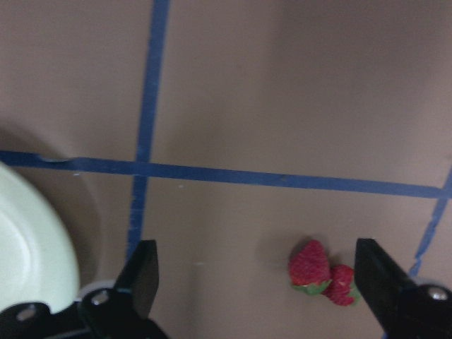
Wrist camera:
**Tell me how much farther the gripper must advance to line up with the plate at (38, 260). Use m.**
0.053 m

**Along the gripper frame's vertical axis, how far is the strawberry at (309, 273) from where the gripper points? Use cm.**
down by 5.4 cm

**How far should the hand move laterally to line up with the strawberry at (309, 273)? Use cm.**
right by 4.4 cm

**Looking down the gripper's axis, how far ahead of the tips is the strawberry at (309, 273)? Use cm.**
7.3 cm

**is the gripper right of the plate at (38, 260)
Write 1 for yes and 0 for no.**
1

